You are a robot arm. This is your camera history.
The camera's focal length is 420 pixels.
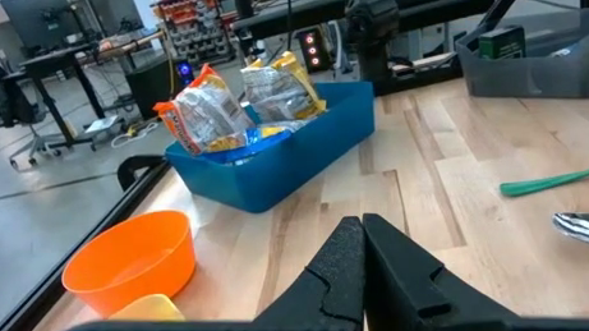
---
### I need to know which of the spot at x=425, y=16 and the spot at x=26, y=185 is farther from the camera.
spot at x=26, y=185

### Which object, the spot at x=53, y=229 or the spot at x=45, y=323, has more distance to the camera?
spot at x=53, y=229

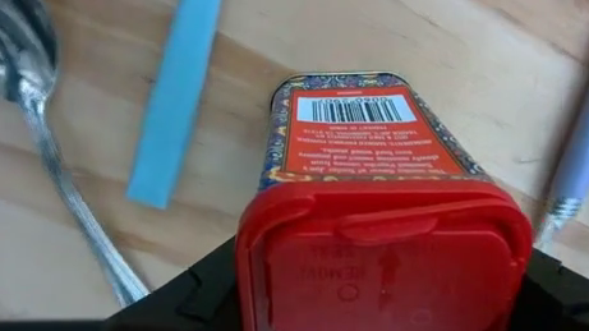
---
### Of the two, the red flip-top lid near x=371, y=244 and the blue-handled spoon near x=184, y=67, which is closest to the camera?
red flip-top lid

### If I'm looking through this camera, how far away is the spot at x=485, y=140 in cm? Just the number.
14.0

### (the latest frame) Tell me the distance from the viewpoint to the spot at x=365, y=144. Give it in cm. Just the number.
7.9

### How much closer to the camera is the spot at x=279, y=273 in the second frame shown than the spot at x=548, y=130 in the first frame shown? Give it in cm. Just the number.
38.8

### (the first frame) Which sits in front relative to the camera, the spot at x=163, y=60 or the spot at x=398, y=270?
spot at x=398, y=270

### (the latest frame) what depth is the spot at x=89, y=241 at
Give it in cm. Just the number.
16.7

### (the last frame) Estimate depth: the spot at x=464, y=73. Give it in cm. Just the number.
13.1

